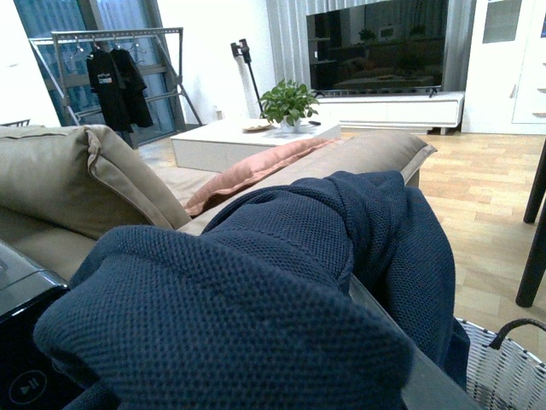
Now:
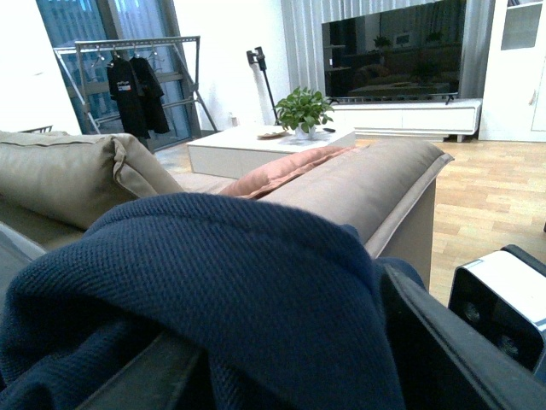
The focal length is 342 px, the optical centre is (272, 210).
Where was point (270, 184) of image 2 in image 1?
[253, 177]
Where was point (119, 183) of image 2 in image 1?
[94, 176]
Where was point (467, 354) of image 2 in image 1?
on the gripper
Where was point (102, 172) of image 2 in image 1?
[76, 165]
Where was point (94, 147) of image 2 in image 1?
[67, 139]
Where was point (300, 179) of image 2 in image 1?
[284, 171]
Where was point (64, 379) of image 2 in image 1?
on the gripper
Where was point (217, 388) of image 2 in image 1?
on the gripper
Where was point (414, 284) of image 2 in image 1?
on the gripper
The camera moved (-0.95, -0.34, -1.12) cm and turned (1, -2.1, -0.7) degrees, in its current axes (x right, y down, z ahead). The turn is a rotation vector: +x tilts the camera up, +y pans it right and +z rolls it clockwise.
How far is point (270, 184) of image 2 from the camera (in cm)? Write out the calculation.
In image 1: (253, 177)
Lens distortion: small
With the camera's turn undone = (253, 177) rotated by (-1, 2.1, 0.7) degrees = (266, 183)
Shift in x = 266 - 270 = -4 px, too small to triangulate
Depth ≈ 91.0 cm
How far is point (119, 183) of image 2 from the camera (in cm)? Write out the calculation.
In image 1: (94, 176)
Lens distortion: small
With the camera's turn undone = (94, 176) rotated by (-1, 2.1, 0.7) degrees = (110, 181)
Shift in x = 110 - 119 = -9 px, too small to triangulate
Depth ≈ 56.8 cm
